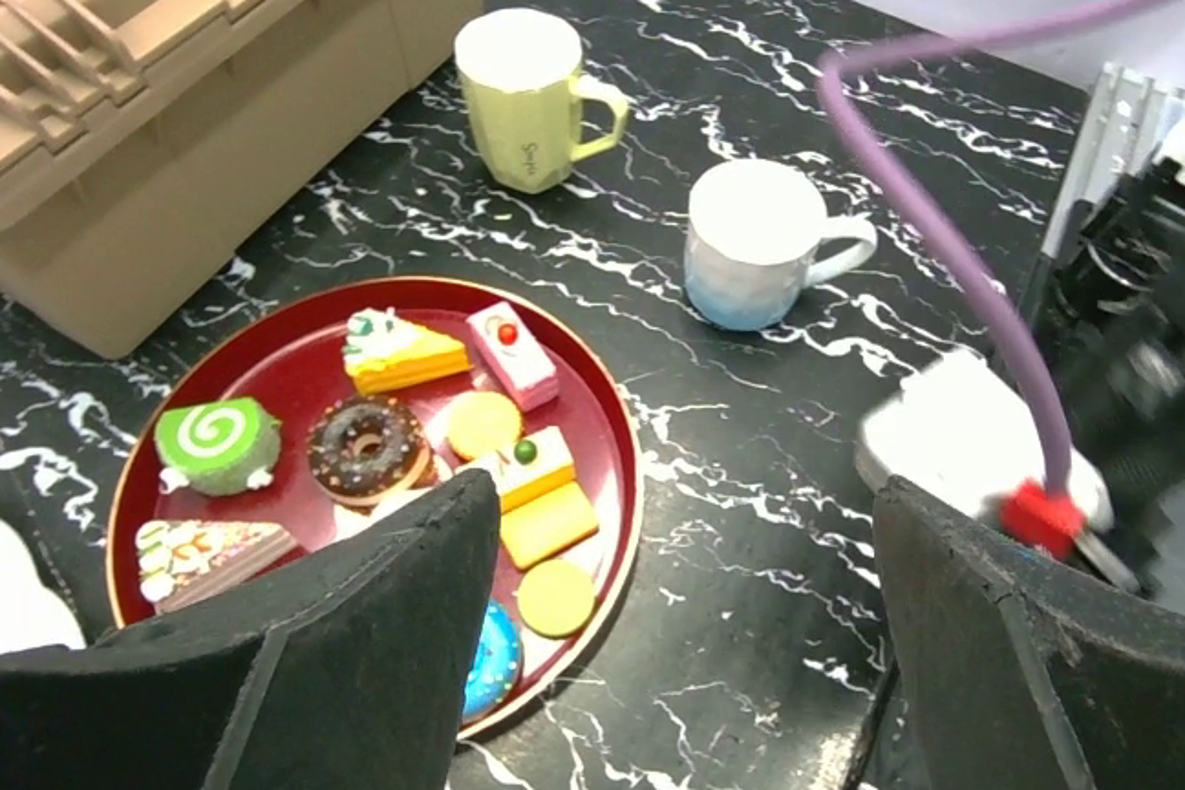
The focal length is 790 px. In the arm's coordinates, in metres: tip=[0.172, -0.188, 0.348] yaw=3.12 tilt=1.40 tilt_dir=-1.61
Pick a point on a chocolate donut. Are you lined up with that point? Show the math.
Chocolate donut: pixel (368, 450)
Spot straight below the gripper: (623, 718)
Offset right in the picture ~ -0.165 m
Offset up in the picture ~ 0.150 m
Picture right, in the arm's axes = (cos(yaw), sin(yaw)) = (cos(3.12), sin(3.12)) = (-1.000, 0.022)
Picture up, in the arm's axes = (-sin(yaw), cos(yaw)) = (-0.022, -1.000)
Move = offset right * picture right + offset up * picture up = -0.165 * (-1.000, 0.022) + 0.150 * (-0.022, -1.000) = (0.162, -0.154) m
New position = tip + move = (0.172, -0.188) + (0.162, -0.154) = (0.334, -0.342) m
Distance to move = sqrt(0.162**2 + (-0.154)**2) = 0.224 m
Lined up (within 0.02 m)? 0.224 >= 0.02, so no
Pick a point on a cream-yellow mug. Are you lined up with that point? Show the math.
Cream-yellow mug: pixel (529, 88)
Spot straight below the gripper: (623, 718)
Offset right in the picture ~ -0.082 m
Offset up in the picture ~ 0.365 m
Picture right, in the arm's axes = (cos(yaw), sin(yaw)) = (cos(3.12), sin(3.12)) = (-1.000, 0.022)
Picture up, in the arm's axes = (-sin(yaw), cos(yaw)) = (-0.022, -1.000)
Move = offset right * picture right + offset up * picture up = -0.082 * (-1.000, 0.022) + 0.365 * (-0.022, -1.000) = (0.074, -0.367) m
New position = tip + move = (0.172, -0.188) + (0.074, -0.367) = (0.246, -0.555) m
Distance to move = sqrt(0.074**2 + (-0.367)**2) = 0.374 m
Lined up (within 0.02 m)? 0.374 >= 0.02, so no
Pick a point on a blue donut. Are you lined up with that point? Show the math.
Blue donut: pixel (496, 664)
Spot straight below the gripper: (623, 718)
Offset right in the picture ~ -0.069 m
Offset up in the picture ~ 0.022 m
Picture right, in the arm's axes = (cos(yaw), sin(yaw)) = (cos(3.12), sin(3.12)) = (-1.000, 0.022)
Picture up, in the arm's axes = (-sin(yaw), cos(yaw)) = (-0.022, -1.000)
Move = offset right * picture right + offset up * picture up = -0.069 * (-1.000, 0.022) + 0.022 * (-0.022, -1.000) = (0.069, -0.024) m
New position = tip + move = (0.172, -0.188) + (0.069, -0.024) = (0.241, -0.212) m
Distance to move = sqrt(0.069**2 + (-0.024)**2) = 0.073 m
Lined up (within 0.02 m)? 0.073 >= 0.02, so no
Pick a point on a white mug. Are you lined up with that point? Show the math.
White mug: pixel (759, 225)
Spot straight below the gripper: (623, 718)
Offset right in the picture ~ 0.071 m
Offset up in the picture ~ 0.282 m
Picture right, in the arm's axes = (cos(yaw), sin(yaw)) = (cos(3.12), sin(3.12)) = (-1.000, 0.022)
Picture up, in the arm's axes = (-sin(yaw), cos(yaw)) = (-0.022, -1.000)
Move = offset right * picture right + offset up * picture up = 0.071 * (-1.000, 0.022) + 0.282 * (-0.022, -1.000) = (-0.077, -0.280) m
New position = tip + move = (0.172, -0.188) + (-0.077, -0.280) = (0.095, -0.468) m
Distance to move = sqrt((-0.077)**2 + (-0.280)**2) = 0.290 m
Lined up (within 0.02 m)? 0.290 >= 0.02, so no
